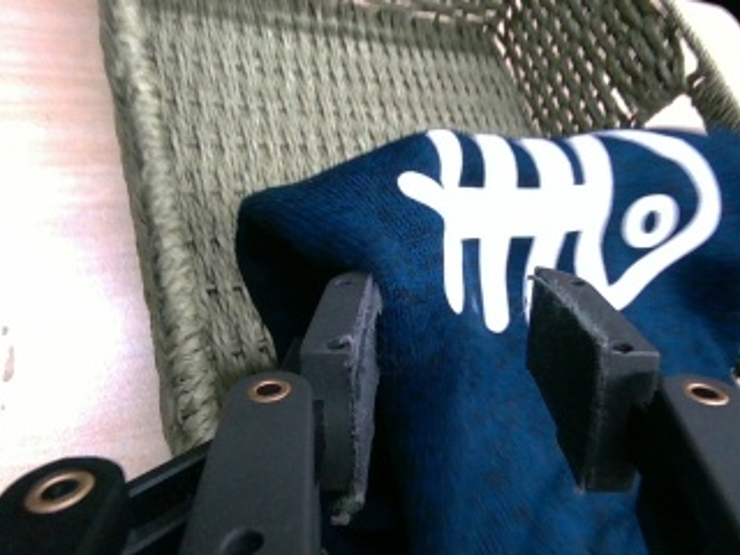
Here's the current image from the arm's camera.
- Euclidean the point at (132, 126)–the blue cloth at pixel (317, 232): 5.1 cm
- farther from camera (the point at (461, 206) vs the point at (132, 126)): the point at (461, 206)
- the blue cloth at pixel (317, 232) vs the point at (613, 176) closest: the blue cloth at pixel (317, 232)
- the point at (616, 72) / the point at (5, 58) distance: 31.0 cm
